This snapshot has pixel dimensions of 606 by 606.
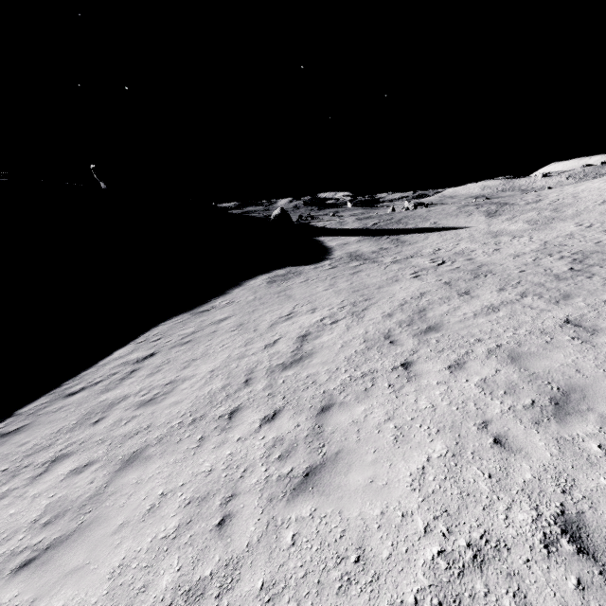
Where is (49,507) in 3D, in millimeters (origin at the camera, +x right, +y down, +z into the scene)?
(-4624, 3742, 5531)

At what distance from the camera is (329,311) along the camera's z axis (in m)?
12.4

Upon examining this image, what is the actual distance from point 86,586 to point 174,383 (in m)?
5.63

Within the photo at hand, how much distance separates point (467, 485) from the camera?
392 cm

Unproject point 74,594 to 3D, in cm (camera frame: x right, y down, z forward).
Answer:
(-295, 376, 391)

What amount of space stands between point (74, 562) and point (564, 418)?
295 inches

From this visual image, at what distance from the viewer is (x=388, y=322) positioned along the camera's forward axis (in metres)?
9.92

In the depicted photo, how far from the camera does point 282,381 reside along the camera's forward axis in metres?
7.89

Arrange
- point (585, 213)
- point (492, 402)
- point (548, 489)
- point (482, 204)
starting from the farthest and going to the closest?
point (482, 204) > point (585, 213) > point (492, 402) > point (548, 489)

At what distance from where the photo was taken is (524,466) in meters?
3.96

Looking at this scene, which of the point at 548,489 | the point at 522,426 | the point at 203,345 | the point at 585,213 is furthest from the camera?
the point at 585,213

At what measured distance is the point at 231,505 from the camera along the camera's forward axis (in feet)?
15.1

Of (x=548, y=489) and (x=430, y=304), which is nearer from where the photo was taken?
(x=548, y=489)

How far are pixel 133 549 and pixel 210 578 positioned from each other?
56.5 inches

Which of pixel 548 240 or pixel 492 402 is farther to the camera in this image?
pixel 548 240

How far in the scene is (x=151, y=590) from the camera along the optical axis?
3715mm

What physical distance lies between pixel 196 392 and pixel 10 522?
402cm

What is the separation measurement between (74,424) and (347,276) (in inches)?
570

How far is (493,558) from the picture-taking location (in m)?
3.10

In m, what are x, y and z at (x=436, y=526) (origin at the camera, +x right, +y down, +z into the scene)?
(1.56, 2.62, 3.54)

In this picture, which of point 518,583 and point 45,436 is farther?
point 45,436

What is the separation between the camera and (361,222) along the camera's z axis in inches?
1922

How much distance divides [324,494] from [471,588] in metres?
1.96
